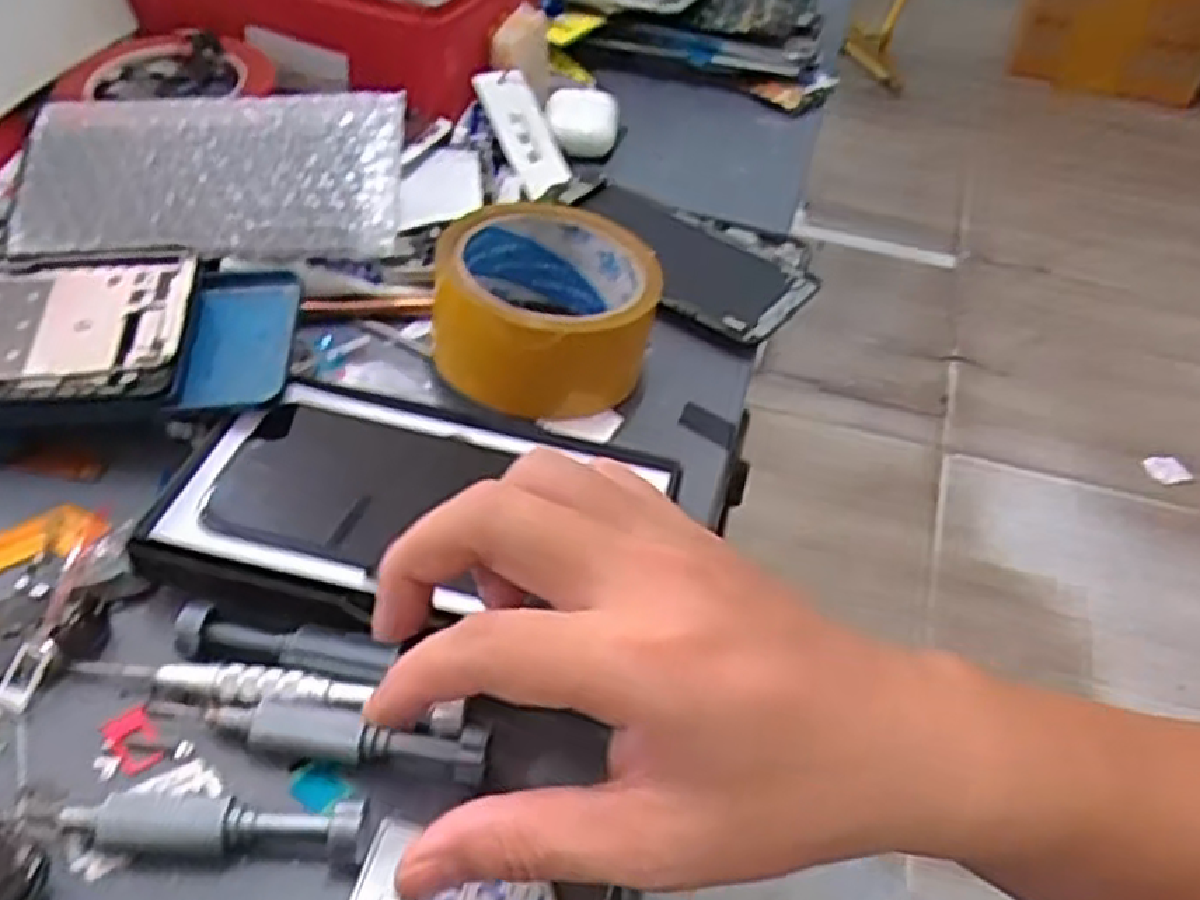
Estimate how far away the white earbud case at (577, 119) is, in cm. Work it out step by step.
Edges: (545, 116), (619, 116)
True size across the view: about 4.5 cm
Size in the image = 619 - 545 = 74 px
Focal length: about 1010 px
Distance = focal length * true size / size in the image = 1010 * 4.5 / 74 = 61.4 cm
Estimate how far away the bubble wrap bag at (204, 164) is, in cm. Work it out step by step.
Edges: (22, 174), (399, 174)
True size across the view: about 17.6 cm
Size in the image = 399 - 22 = 377 px
Distance = focal length * true size / size in the image = 1010 * 17.6 / 377 = 47.2 cm
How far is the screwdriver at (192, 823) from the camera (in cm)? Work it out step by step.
Edges: (57, 821), (362, 832)
True size across the view: about 8.7 cm
Size in the image = sqrt((362 - 57)^2 + (832 - 821)^2) = 305 px
Distance = focal length * true size / size in the image = 1010 * 8.7 / 305 = 28.8 cm
